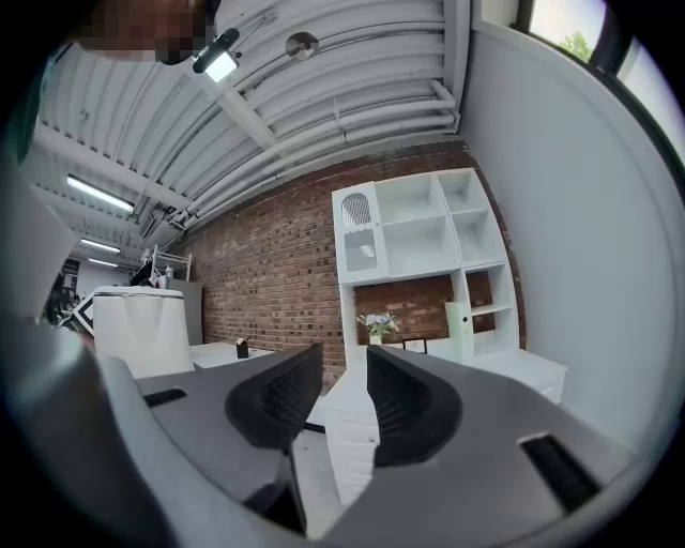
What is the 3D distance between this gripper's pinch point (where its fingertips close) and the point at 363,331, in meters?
1.183

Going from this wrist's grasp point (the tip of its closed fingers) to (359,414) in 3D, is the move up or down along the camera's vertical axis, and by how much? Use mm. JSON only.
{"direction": "down", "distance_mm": 432}

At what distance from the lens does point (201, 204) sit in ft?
6.318

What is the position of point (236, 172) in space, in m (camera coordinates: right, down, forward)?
(-1.203, -1.061, 1.455)

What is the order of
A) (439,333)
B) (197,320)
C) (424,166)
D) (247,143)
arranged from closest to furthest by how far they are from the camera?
(439,333), (424,166), (247,143), (197,320)

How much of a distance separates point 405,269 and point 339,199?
676 mm

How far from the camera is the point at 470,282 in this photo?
1.006 m

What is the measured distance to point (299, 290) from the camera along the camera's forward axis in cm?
144.4

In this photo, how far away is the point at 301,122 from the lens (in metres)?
1.389

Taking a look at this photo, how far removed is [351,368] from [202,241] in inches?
120.39

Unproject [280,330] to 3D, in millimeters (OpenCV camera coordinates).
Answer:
(-602, 595, 1433)

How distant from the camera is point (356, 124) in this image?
3.879ft

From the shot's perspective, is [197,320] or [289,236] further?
[197,320]

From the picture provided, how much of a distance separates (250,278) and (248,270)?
0.377 feet

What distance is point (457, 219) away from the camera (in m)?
0.914

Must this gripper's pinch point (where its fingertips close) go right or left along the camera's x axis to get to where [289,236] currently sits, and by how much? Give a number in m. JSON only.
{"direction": "left", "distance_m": 0.553}

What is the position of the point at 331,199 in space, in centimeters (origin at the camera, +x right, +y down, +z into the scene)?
(-12.5, -67.3, 152.2)

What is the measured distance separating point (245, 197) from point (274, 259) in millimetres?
1195

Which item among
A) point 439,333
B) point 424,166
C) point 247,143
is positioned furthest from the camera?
point 247,143

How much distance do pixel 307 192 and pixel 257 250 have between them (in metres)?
0.872

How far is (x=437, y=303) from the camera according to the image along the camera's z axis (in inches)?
42.01

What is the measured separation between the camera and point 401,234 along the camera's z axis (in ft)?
3.694

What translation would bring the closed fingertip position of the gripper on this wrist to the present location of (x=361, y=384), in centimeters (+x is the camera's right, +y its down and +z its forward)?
(8.7, 48.9, 54.7)

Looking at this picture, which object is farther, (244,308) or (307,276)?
(244,308)

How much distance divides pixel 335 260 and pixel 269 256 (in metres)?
0.776

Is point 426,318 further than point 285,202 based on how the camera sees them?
No

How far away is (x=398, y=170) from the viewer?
1357mm
